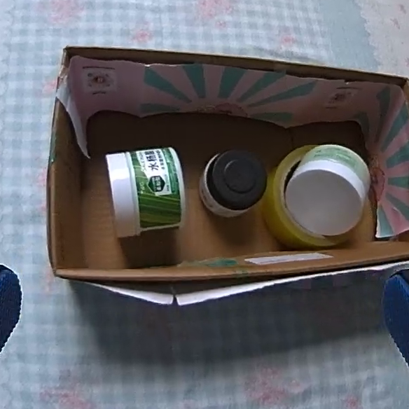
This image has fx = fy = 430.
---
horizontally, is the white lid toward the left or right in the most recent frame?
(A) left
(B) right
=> (B) right
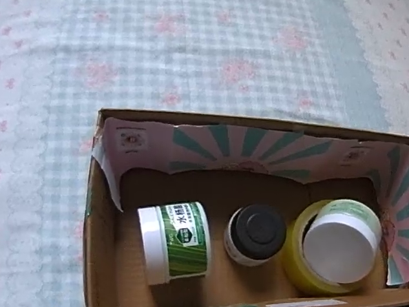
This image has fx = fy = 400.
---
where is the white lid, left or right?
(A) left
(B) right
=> (B) right
